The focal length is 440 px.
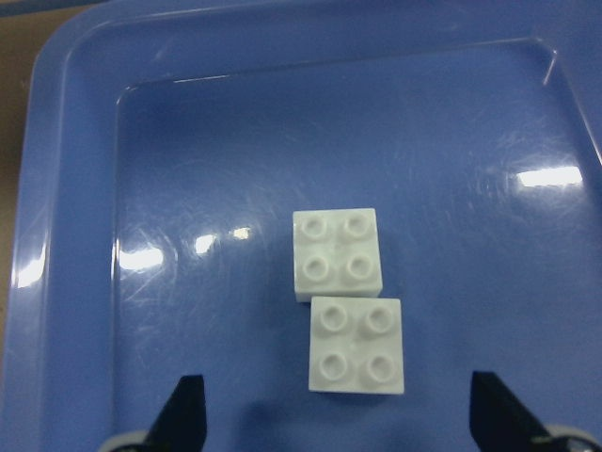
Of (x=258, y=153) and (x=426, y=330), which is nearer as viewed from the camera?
(x=426, y=330)

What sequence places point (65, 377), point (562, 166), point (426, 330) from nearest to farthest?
point (65, 377)
point (426, 330)
point (562, 166)

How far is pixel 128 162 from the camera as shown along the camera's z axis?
7.96 inches

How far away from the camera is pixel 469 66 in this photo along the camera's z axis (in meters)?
0.22

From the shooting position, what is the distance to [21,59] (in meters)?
0.23

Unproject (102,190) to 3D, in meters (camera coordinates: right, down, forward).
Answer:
(-0.087, -0.015, 0.191)

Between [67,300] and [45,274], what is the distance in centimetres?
1.3

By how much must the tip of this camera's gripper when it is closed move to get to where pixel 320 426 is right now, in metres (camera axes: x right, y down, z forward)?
(-0.005, 0.017, 0.002)

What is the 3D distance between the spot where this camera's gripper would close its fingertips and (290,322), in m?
0.03

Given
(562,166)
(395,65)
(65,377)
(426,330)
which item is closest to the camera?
(65,377)

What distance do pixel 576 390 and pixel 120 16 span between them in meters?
0.24

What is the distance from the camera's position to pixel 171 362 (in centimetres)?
17.1

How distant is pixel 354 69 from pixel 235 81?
0.06 metres

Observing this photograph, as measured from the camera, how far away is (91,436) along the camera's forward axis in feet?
0.51

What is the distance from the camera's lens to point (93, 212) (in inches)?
7.17

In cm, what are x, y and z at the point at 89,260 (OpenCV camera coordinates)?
(-8.5, 1.4, 17.4)

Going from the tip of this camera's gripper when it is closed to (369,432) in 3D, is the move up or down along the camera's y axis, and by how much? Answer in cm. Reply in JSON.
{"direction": "down", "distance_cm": 1.9}

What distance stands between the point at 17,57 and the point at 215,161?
0.13 metres

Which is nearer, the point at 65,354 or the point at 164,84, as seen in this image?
the point at 65,354

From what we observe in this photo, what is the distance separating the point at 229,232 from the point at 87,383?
0.08m

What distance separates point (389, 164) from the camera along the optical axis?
0.20 meters

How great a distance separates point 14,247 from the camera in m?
0.16

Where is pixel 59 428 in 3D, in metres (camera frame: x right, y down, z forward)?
(-0.080, 0.067, 0.143)

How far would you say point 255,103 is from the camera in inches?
8.36

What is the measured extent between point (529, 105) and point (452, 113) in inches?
1.45

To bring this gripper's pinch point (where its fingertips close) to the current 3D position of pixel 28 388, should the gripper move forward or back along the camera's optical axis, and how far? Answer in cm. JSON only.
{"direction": "back", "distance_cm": 2.1}
